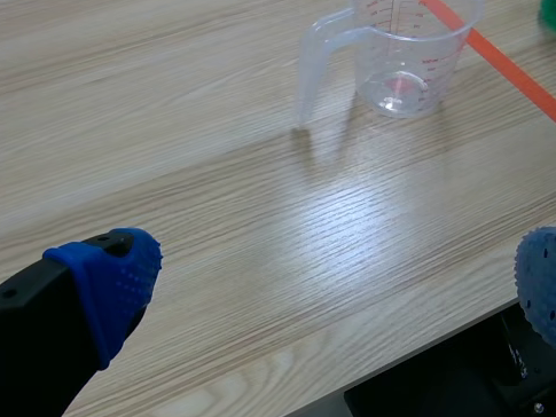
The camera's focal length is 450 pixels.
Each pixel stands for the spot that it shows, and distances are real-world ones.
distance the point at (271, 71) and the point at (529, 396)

approximately 41.3 cm

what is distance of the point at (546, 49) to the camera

approximately 41.5 cm

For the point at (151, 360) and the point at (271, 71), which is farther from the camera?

the point at (271, 71)

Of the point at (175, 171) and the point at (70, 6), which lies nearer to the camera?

the point at (175, 171)

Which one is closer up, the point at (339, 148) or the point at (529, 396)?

the point at (339, 148)

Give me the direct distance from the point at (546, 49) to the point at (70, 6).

approximately 48.8 cm

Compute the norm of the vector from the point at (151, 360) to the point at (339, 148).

approximately 20.8 cm

